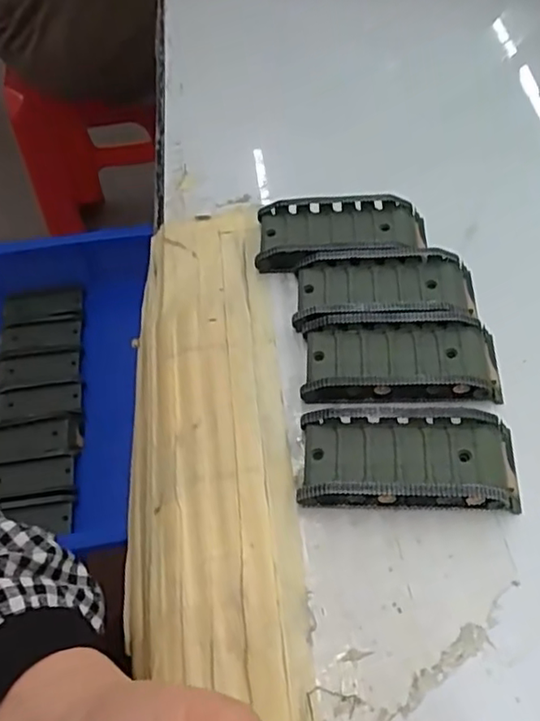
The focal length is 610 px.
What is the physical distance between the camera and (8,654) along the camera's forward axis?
226 millimetres

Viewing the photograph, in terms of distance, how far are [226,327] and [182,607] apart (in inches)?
5.74

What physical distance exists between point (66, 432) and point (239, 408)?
0.397 metres

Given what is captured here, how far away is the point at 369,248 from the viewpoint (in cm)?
33.8

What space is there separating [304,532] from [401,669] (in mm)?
68

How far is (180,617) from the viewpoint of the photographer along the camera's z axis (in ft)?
0.806

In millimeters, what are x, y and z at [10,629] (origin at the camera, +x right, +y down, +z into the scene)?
(-97, 101, 231)

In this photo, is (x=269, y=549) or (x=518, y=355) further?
(x=518, y=355)

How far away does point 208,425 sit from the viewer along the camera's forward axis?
0.293 m

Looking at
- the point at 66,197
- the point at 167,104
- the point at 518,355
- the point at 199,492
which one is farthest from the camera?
the point at 66,197

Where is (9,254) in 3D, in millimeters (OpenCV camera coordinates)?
(-289, -116, 712)

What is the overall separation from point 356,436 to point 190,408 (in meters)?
0.082

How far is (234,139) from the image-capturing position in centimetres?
56.3

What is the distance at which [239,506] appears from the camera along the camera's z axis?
264 mm

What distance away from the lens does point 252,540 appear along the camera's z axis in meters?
0.257

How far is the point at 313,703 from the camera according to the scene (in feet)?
0.741

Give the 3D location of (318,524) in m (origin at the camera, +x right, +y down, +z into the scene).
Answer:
(0.022, 0.074, 0.268)

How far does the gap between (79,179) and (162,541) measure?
114.0 centimetres

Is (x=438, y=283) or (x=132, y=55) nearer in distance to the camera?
(x=438, y=283)

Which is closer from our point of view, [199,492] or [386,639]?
[386,639]

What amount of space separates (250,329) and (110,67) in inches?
28.59

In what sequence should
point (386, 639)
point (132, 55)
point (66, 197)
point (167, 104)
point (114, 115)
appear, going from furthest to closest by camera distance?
point (66, 197), point (114, 115), point (132, 55), point (167, 104), point (386, 639)

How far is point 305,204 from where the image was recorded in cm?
36.5
